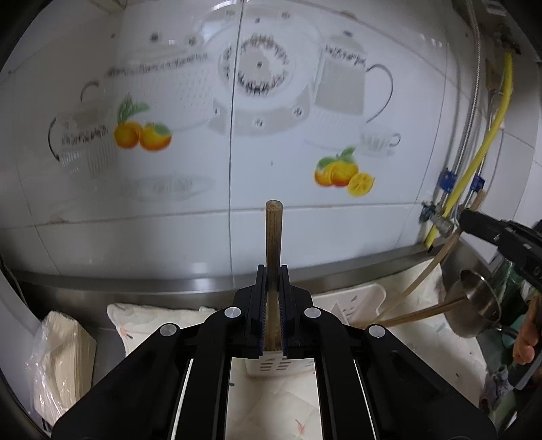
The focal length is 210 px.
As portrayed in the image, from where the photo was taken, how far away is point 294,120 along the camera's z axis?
201 millimetres

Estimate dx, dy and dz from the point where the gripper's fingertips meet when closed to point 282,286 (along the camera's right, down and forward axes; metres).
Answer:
(0.005, -0.001, -0.030)

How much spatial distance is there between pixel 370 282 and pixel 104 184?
45.9 cm

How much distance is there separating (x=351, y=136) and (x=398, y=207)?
6.83 inches

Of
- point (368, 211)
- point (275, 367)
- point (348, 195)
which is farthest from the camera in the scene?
point (368, 211)

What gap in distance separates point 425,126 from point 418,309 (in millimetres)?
396

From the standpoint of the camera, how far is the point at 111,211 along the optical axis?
0.195 m

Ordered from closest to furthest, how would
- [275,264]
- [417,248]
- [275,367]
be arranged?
[275,264], [275,367], [417,248]

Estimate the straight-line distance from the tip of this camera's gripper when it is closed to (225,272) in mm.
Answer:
182

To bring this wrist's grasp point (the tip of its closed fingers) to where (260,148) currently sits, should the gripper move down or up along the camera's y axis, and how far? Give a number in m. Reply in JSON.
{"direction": "up", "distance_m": 0.108}

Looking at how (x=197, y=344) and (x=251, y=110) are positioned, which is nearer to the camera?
(x=197, y=344)

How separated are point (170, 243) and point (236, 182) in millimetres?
118

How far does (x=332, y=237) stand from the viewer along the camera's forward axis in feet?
1.018

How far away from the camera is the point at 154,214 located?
0.708 feet

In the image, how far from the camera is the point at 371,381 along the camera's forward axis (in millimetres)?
47

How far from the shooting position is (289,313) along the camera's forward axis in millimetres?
79

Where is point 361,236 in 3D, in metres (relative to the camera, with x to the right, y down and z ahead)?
(0.149, 0.029, 0.329)

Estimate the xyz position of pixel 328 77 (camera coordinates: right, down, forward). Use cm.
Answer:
(5.9, -15.0, 18.0)

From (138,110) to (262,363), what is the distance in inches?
11.88

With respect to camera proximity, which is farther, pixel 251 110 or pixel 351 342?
pixel 251 110

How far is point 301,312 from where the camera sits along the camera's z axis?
8.0cm

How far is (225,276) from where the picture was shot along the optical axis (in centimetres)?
29.5

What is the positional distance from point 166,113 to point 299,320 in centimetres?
20.0

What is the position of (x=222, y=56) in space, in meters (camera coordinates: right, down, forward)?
(-0.047, -0.150, 0.146)

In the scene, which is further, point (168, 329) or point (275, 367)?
point (275, 367)

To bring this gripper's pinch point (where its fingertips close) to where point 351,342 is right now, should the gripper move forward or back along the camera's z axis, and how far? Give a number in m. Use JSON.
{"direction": "back", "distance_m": 0.064}

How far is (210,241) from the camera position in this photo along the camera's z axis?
0.257 meters
